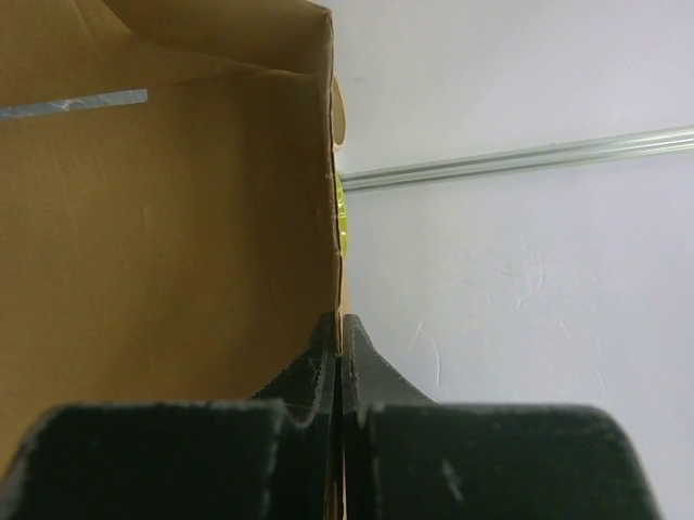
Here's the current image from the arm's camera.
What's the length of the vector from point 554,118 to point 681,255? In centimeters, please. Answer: 26.9 centimeters
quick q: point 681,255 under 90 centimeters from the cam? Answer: yes
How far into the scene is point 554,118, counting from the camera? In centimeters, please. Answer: 66.4 centimeters
